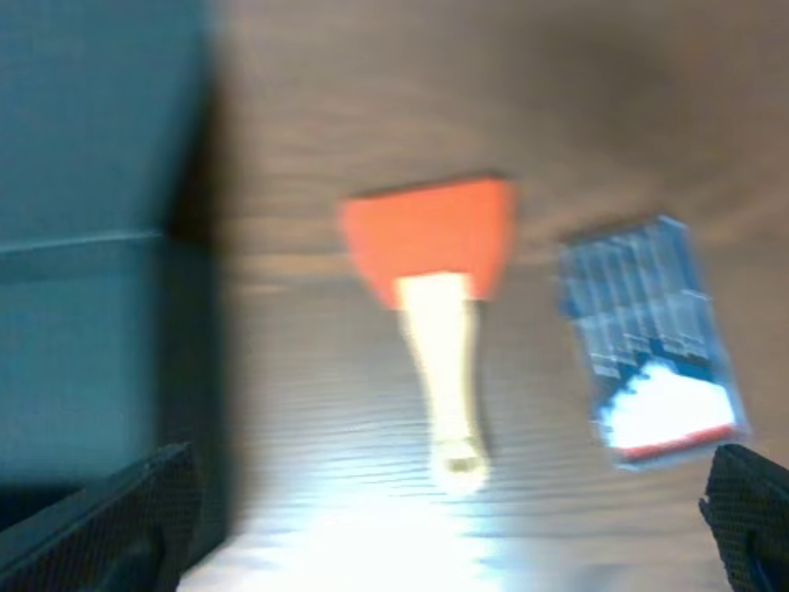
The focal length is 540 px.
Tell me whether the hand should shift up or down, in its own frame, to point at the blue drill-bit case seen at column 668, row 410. down
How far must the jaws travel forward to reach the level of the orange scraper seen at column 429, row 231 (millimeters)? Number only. 233
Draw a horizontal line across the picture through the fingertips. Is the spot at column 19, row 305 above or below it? above
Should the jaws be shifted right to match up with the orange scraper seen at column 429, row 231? no
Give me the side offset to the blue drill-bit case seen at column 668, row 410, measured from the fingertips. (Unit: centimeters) right 12.4
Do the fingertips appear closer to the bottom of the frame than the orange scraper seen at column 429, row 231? yes
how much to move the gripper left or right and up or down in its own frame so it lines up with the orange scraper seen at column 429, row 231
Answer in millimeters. left 13; down 27
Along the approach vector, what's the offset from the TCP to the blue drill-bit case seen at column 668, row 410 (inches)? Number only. 7.0
